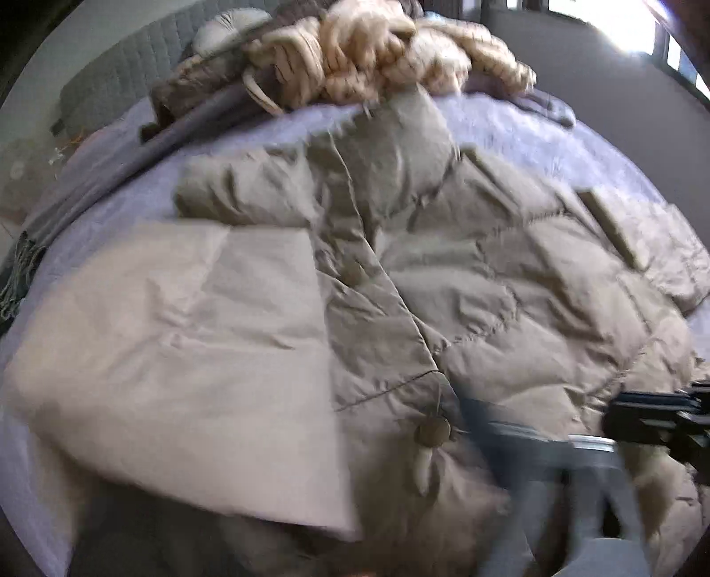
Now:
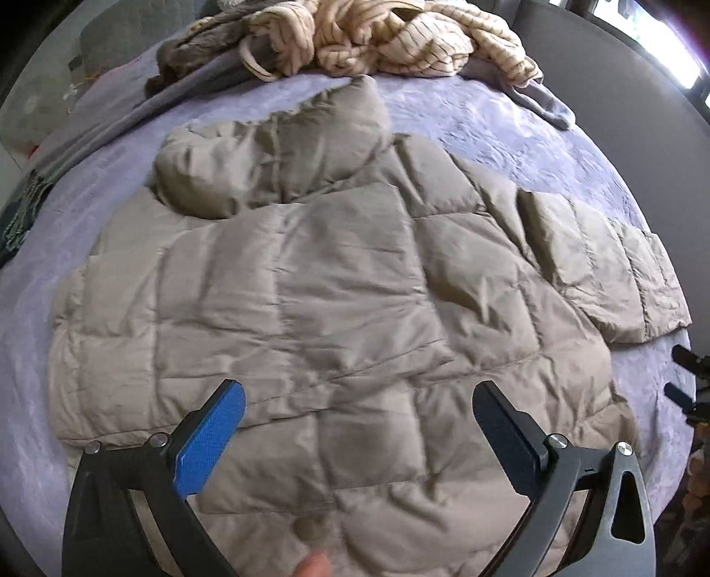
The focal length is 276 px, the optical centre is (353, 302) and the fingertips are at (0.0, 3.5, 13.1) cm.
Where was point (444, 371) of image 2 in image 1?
[596, 381]
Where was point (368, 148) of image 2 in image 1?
[445, 160]
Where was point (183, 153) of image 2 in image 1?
[220, 177]
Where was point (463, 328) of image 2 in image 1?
[599, 333]
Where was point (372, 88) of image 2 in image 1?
[426, 97]
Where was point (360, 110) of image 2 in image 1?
[428, 119]
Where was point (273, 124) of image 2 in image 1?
[330, 139]
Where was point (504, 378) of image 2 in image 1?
[641, 370]
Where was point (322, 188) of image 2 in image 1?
[408, 207]
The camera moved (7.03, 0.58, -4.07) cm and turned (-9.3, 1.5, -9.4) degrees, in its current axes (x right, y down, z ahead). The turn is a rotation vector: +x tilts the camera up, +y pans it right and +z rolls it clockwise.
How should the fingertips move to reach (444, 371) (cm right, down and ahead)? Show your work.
In image 1: (596, 381)
Lens distortion: too large to triangulate
Estimated depth ≈ 15.2 cm
Right of the camera ≈ 5.3 cm
Down from the camera ≈ 4.0 cm
Offset = (right, down, depth) − fingertips = (5.3, 4.0, 15.2) − (0.0, 3.5, 13.1) = (5.3, 0.5, 2.1) cm
If I closed now, would that point be between the fingertips? no
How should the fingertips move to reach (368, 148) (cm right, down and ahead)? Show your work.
In image 1: (445, 160)
Lens distortion: too large to triangulate
Estimated depth ≈ 20.0 cm
Right of the camera ≈ 1.2 cm
Down from the camera ≈ -12.5 cm
Offset = (right, down, depth) − fingertips = (1.2, -12.5, 20.0) − (0.0, 3.5, 13.1) = (1.2, -16.0, 6.9) cm
If I closed now, would that point be between the fingertips? no
